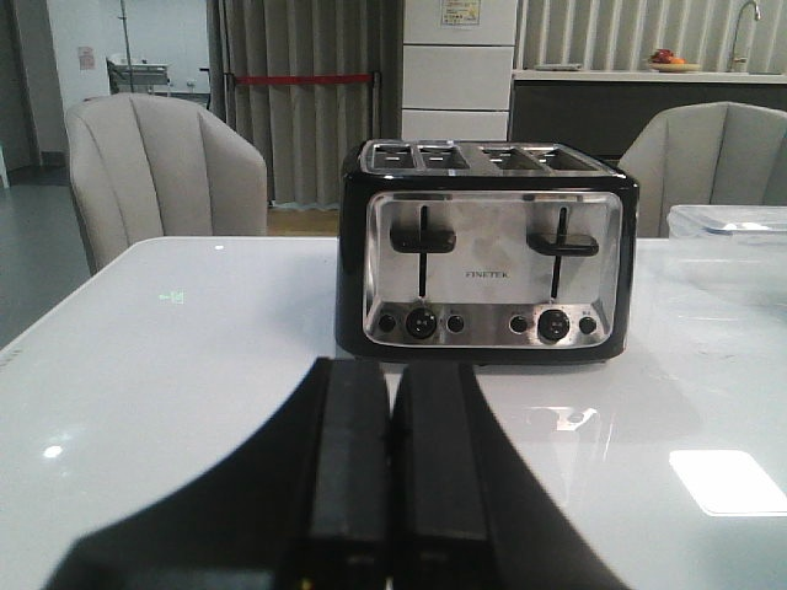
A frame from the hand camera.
Width-wise, the black-and-chrome four-slot toaster comes in at 9.9 inches.
The camera's distance to the black-and-chrome four-slot toaster comes out to 20.3 inches.
